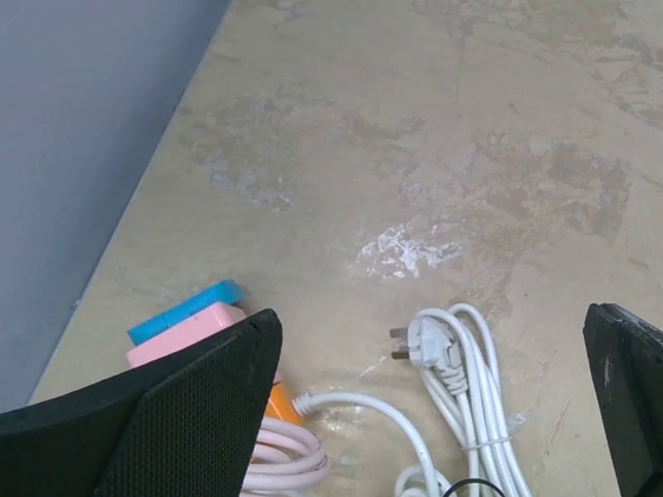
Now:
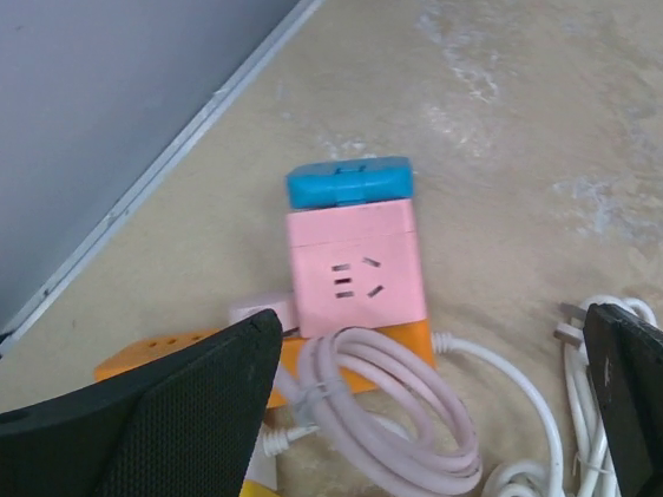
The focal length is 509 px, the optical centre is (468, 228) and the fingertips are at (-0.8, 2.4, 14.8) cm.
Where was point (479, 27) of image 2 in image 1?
[261, 164]
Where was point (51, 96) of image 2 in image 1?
out of view
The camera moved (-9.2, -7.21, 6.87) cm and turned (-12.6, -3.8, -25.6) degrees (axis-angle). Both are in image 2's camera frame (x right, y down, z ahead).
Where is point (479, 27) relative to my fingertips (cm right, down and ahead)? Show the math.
Same point in image 1: (261, 164)
Lens distortion: small
With the camera's turn undone = (261, 164) rotated by (12.6, 3.8, 25.6) degrees = (360, -31)
Disparity in x = 360 - 479 = -119 px
Pixels from centre = 360 - 468 = -108 px
Depth = (focal length * move right - pixels from centre * move ahead) / disparity = (509 * (-9.2) - (-108) * 6.87) / (-119) = (-4682.8 - (-741.96)) / (-119) = -3940.84 / (-119) = 33.1 cm
Right of the camera = (x - centre x) * depth / focal length = (479 - 468) * 33.1 / 509 = 0.7 cm
Down from the camera = (y - centre y) * depth / focal length = (27 - 228) * 33.1 / 509 = -13.1 cm
Offset = (right, down, depth) - fingertips = (0.7, -13.1, 33.1) - (-0.8, 2.4, 14.8) = (1.5, -15.5, 18.3) cm
Would closing now pinch that exact spot? no
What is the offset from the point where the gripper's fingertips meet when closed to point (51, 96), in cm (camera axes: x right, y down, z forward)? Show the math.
Same point in image 1: out of view, so can't triangulate
Depth ~ 22.1 cm
Right of the camera ~ -18.4 cm
Down from the camera ~ -5.8 cm
Offset = (right, down, depth) - fingertips = (-18.4, -5.8, 22.1) - (-0.8, 2.4, 14.8) = (-17.6, -8.2, 7.3) cm
Would closing now pinch that exact spot? no
